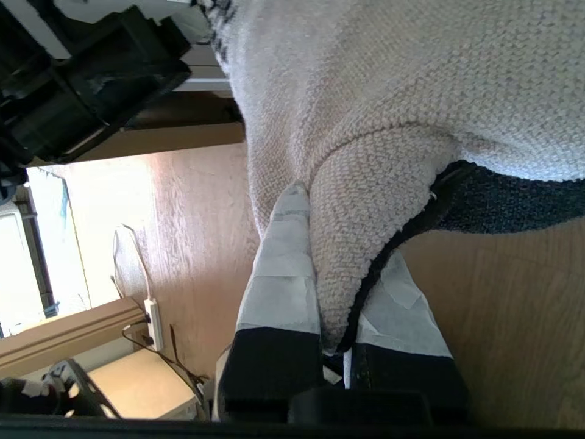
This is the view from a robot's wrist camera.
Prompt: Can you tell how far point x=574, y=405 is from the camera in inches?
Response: about 20.2 inches

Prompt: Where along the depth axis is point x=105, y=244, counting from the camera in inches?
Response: about 79.9 inches

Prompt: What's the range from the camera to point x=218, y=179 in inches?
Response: about 40.8 inches

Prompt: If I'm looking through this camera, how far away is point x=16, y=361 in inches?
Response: about 57.5 inches

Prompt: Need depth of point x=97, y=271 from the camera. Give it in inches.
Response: about 89.5 inches

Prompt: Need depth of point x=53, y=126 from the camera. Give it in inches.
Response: about 12.3 inches

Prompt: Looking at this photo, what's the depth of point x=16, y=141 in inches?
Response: about 12.2 inches

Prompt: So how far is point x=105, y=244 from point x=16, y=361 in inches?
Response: about 27.9 inches

